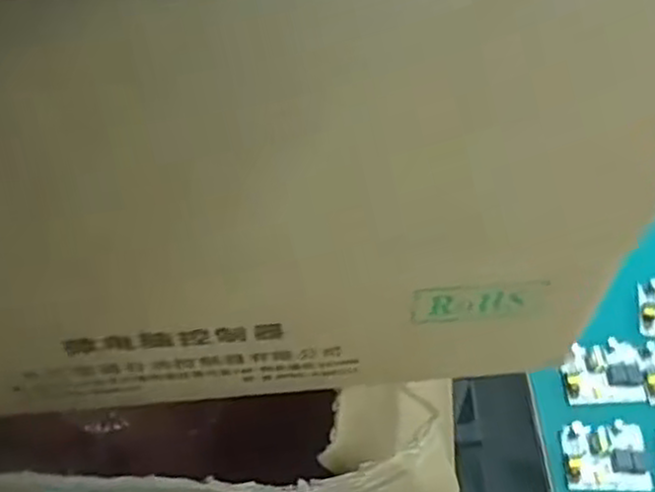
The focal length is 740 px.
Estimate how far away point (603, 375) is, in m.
0.761
